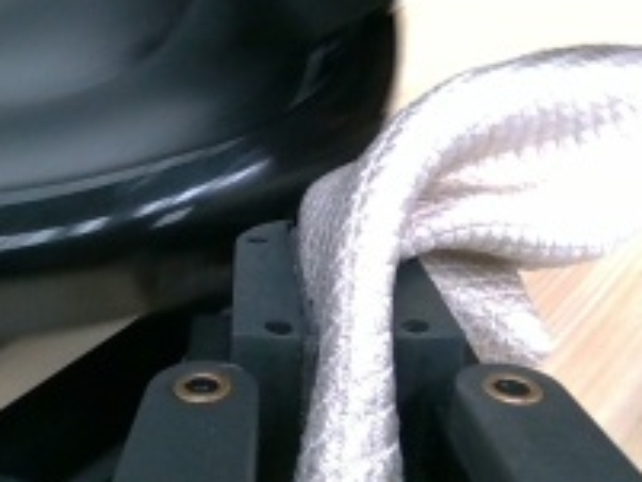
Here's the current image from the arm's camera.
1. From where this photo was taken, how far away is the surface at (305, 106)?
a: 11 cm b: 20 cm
a
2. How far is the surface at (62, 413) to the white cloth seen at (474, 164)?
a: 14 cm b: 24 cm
a
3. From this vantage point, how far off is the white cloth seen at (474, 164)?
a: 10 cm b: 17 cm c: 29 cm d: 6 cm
a
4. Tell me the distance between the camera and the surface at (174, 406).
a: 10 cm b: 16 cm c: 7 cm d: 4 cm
c
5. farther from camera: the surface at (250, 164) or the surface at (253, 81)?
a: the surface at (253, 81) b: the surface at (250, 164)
a
